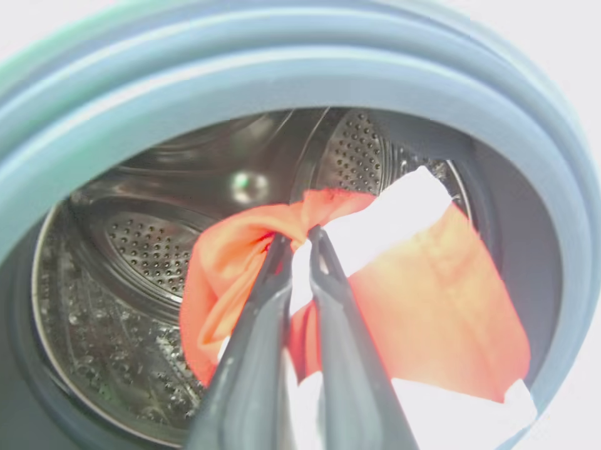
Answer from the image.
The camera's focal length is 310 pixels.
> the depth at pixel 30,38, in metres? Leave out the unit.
0.079
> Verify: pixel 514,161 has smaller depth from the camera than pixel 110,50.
No
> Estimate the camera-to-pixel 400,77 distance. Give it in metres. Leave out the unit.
0.096
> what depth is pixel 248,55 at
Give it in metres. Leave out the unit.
0.087
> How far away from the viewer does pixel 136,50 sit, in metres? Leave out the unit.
0.081
